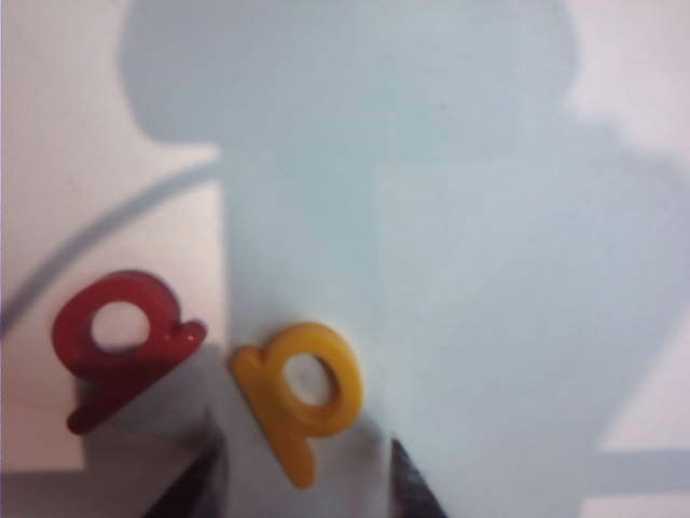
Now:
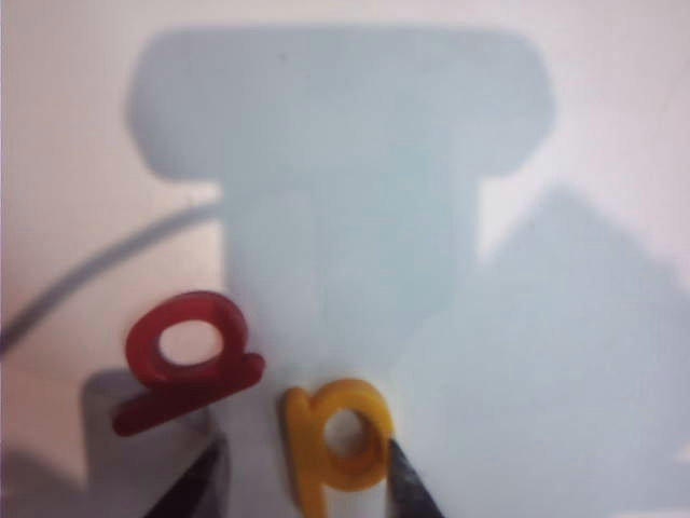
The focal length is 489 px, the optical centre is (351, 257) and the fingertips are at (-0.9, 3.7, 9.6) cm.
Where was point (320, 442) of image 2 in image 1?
[281, 393]
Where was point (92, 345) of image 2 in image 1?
[32, 348]
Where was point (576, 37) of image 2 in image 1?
out of view
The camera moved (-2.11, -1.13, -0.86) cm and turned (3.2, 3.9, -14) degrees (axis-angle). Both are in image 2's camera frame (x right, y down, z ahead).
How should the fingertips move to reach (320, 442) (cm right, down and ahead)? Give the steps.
Match in image 1: (281, 393)
Lens distortion: small
With the camera's turn undone = (281, 393) rotated by (-3.2, -3.9, 14) degrees = (210, 399)
Parallax in x = 210 - 320 = -110 px
Pixels from centre = 210 - 351 = -141 px
Depth = (focal length * move right - pixels from centre * move ahead) / parallax = (489 * (-2.11) - (-141) * (-0.86)) / (-110) = (-1031.79 - 121.26) / (-110) = -1153.05 / (-110) = 10.5 cm
Right of the camera = (x - centre x) * depth / focal length = (320 - 351) * 10.5 / 489 = -0.7 cm
Down from the camera = (y - centre y) * depth / focal length = (442 - 257) * 10.5 / 489 = 4.0 cm
From the fingertips = (right, down, depth) - fingertips = (-0.7, 4.0, 10.5) - (-0.9, 3.7, 9.6) = (0.2, 0.3, 0.9) cm
Between the fingers? maybe
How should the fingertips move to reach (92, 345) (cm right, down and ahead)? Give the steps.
Match in image 1: (32, 348)
Lens distortion: small
With the camera's turn undone = (32, 348) rotated by (-3.2, -3.9, 14) degrees = (-37, 292)
Parallax in x = -37 - 92 = -129 px
Pixels from centre = -37 - 351 = -388 px
Depth = (focal length * move right - pixels from centre * move ahead) / parallax = (489 * (-2.11) - (-388) * (-0.86)) / (-129) = (-1031.79 - 333.68) / (-129) = -1365.47 / (-129) = 10.6 cm
Right of the camera = (x - centre x) * depth / focal length = (92 - 351) * 10.6 / 489 = -5.6 cm
Down from the camera = (y - centre y) * depth / focal length = (345 - 257) * 10.6 / 489 = 1.9 cm
From the fingertips = (right, down, depth) - fingertips = (-5.6, 1.9, 10.6) - (-0.9, 3.7, 9.6) = (-4.7, -1.8, 1.0) cm
Between the fingers? no
